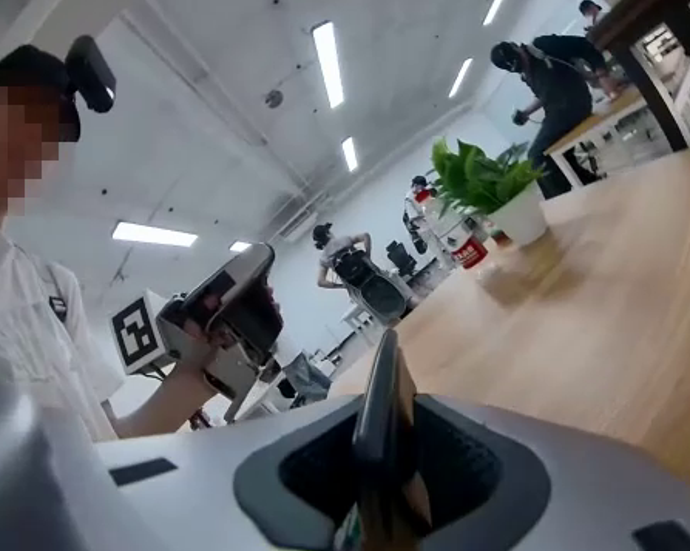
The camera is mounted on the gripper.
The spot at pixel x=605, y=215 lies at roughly 8.0 inches from the camera.
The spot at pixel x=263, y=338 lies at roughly 10.8 inches from the camera.
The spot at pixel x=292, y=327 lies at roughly 241.2 inches from the camera.
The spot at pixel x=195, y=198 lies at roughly 135.2 inches from the camera.
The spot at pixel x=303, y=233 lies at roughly 237.7 inches from the camera.
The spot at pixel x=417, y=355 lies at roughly 15.0 inches from the camera.
